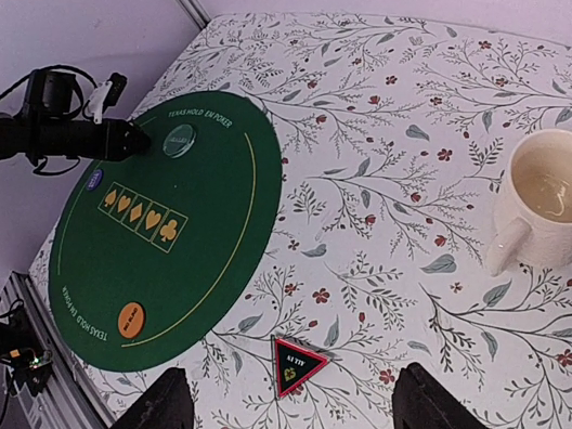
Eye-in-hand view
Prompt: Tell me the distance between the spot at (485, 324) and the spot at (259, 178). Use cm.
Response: ~31.4 centimetres.

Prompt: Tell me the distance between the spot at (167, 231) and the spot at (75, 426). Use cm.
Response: ~32.2 centimetres.

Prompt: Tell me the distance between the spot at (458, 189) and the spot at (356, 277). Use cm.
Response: ~13.8 centimetres.

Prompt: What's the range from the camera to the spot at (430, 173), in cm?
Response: ~37.0 centimetres.

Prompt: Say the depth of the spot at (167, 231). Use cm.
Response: ~49.3 centimetres.

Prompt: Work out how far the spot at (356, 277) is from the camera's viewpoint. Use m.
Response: ~0.356 metres.

